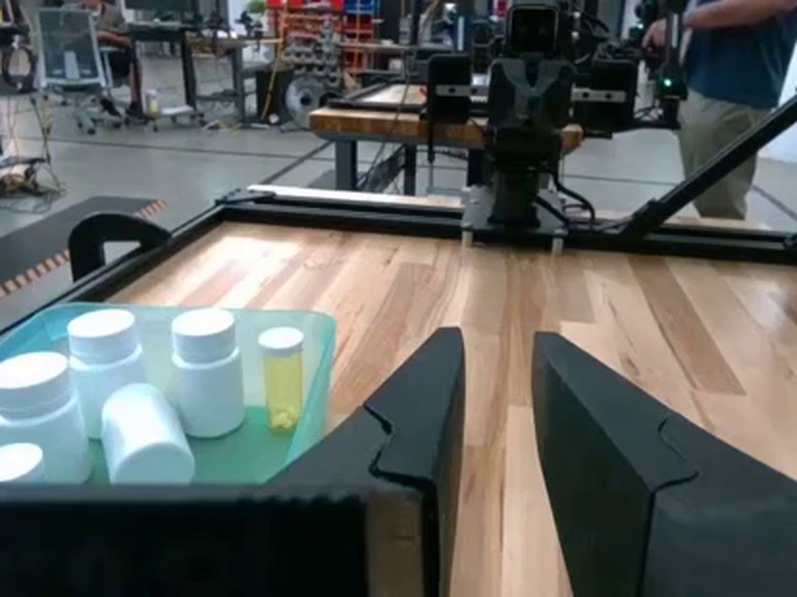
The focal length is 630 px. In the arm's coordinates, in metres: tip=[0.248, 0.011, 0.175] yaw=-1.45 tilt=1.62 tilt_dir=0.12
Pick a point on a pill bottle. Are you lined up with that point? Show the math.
Pill bottle: at (205, 393)
Spot straight below the gripper: below the picture
Offset right in the picture ≈ -0.150 m
Offset up in the picture ≈ 0.229 m
Picture right, in the arm's axes = (cos(yaw), sin(yaw)) = (cos(-1.45), sin(-1.45)) = (0.121, -0.993)
Picture up, in the arm's axes = (-sin(yaw), cos(yaw)) = (0.993, 0.121)
Move = offset right · picture right + offset up · picture up = -0.150 · (0.121, -0.993) + 0.229 · (0.993, 0.121) = (0.209, 0.177) m
Target = tip + move = (0.248, 0.011) + (0.209, 0.177) = (0.457, 0.188) m
Length of the move = √(0.209² + 0.177²) = 0.274 m
Lined up (within 0.02 m)? 0.274 ≥ 0.02, so no
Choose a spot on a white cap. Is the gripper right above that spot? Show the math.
White cap: at (102, 334)
Spot straight below the gripper: below the picture
Offset right in the picture ≈ -0.206 m
Offset up in the picture ≈ 0.228 m
Picture right, in the arm's axes = (cos(yaw), sin(yaw)) = (cos(-1.45), sin(-1.45)) = (0.121, -0.993)
Picture up, in the arm's axes = (-sin(yaw), cos(yaw)) = (0.993, 0.121)
Move = offset right · picture right + offset up · picture up = -0.206 · (0.121, -0.993) + 0.228 · (0.993, 0.121) = (0.201, 0.232) m
Target = tip + move = (0.248, 0.011) + (0.201, 0.232) = (0.449, 0.243) m
Length of the move = √(0.201² + 0.232²) = 0.307 m
Lined up (within 0.02 m)? 0.307 ≥ 0.02, so no
